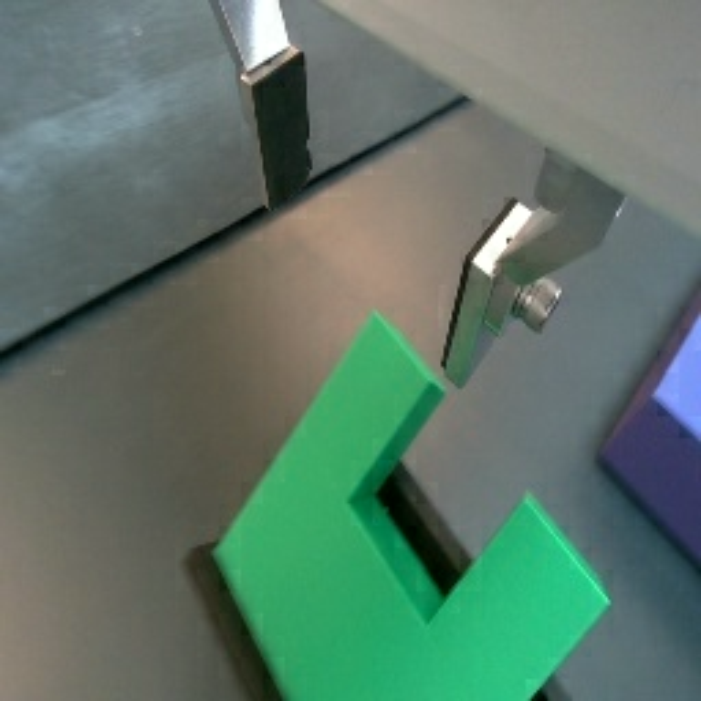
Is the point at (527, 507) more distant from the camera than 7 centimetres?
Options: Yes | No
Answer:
Yes
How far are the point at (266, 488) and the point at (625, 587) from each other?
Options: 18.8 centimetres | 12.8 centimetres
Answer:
18.8 centimetres
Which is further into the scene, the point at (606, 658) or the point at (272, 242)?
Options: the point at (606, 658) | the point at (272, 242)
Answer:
the point at (272, 242)
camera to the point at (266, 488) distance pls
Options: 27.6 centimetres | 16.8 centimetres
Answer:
16.8 centimetres
